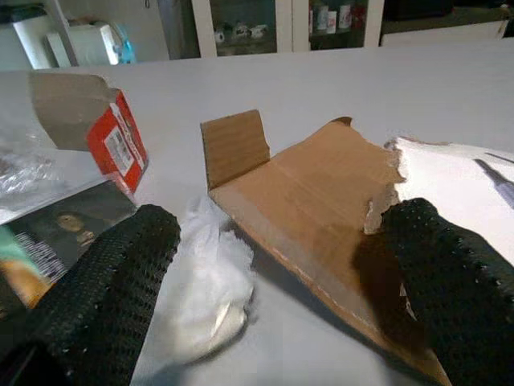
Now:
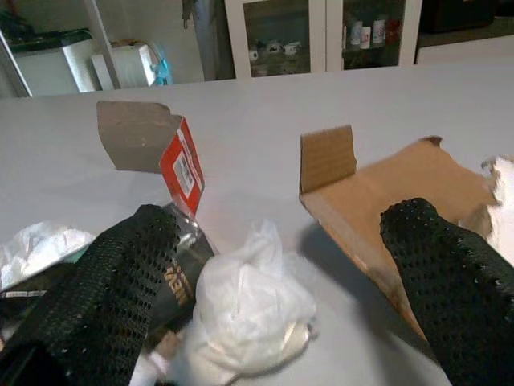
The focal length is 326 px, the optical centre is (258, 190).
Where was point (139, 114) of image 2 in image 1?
[74, 87]
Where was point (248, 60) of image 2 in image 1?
[214, 42]
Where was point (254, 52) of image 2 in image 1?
[220, 34]
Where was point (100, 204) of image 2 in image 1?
[34, 185]
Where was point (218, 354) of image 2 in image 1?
hidden
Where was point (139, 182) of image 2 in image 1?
[79, 162]
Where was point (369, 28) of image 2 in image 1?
[335, 13]
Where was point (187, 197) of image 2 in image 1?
[124, 175]
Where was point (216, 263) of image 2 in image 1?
hidden
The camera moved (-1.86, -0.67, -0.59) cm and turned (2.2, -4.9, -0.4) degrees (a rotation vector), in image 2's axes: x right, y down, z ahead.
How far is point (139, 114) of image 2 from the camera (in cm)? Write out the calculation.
Match in image 1: (74, 87)
Lens distortion: small
Without the rotation = (74, 87) rotated by (-2.2, 4.9, 0.4) degrees = (112, 104)
Parallax in x = 112 - 139 = -27 px
Pixels from centre = 112 - 258 = -146 px
Depth = (focal length · move right - pixels from centre · move ahead) / parallax = (326 · (-1.86) - (-146) · (-0.59)) / (-27) = (-606.36 - 86.14) / (-27) = -692.5 / (-27) = 25.6 cm
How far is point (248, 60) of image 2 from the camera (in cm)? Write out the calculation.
Match in image 1: (214, 42)
Lens distortion: small
Without the rotation = (214, 42) rotated by (-2.2, 4.9, 0.4) degrees = (244, 58)
Parallax in x = 244 - 248 = -4 px, too small to triangulate
Depth by eye ≈ 116.1 cm
